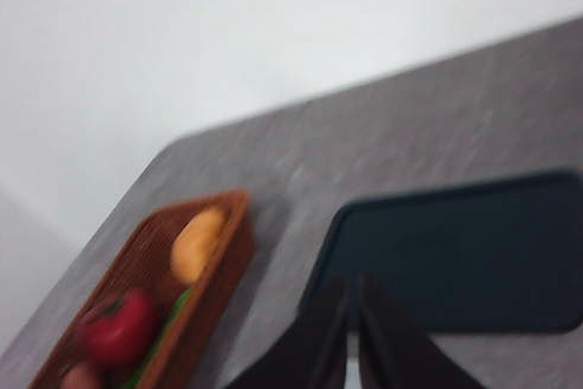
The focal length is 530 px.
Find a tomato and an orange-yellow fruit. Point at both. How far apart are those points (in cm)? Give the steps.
Tomato: at (117, 331), depth ≈ 54.9 cm
Orange-yellow fruit: at (195, 245), depth ≈ 58.8 cm
Difference in the image plane ≈ 10.7 cm
Depth difference = 58.8 - 54.9 = 3.9 cm
Total distance = sqrt(difference in the image plane^2 + depth difference^2) = sqrt(10.7^2 + 3.9^2) = 11.4 cm
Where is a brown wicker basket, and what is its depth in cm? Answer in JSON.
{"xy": [143, 260], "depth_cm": 68.5}
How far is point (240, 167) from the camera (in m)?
0.834
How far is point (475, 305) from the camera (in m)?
0.425
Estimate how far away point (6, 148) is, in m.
1.091
